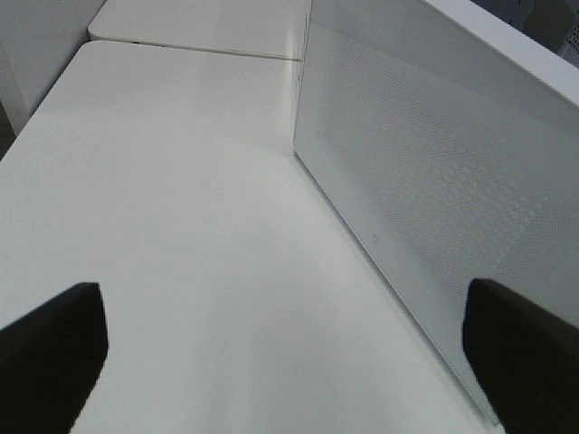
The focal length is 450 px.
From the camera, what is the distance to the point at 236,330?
382 millimetres

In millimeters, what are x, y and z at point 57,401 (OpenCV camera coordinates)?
(-49, 44, 97)

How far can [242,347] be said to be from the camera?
0.372 m

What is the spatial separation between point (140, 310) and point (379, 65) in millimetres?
285

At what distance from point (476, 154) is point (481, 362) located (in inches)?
7.97

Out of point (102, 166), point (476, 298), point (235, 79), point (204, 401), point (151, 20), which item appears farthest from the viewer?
point (151, 20)

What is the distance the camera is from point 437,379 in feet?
1.212

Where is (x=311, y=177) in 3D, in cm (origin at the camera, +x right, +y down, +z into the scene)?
(2.8, -2.3, 51.9)

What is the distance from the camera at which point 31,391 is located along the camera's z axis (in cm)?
8.8

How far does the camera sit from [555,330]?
91mm

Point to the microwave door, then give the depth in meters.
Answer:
(434, 180), 0.331 meters

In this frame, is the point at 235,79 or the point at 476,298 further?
the point at 235,79

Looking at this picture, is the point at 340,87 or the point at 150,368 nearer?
the point at 150,368

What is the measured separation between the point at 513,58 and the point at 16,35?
1.715 ft

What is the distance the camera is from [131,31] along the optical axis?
27.78 inches

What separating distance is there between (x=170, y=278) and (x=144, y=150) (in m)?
0.184

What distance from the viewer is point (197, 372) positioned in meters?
0.355

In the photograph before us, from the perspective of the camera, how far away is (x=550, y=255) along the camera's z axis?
260mm
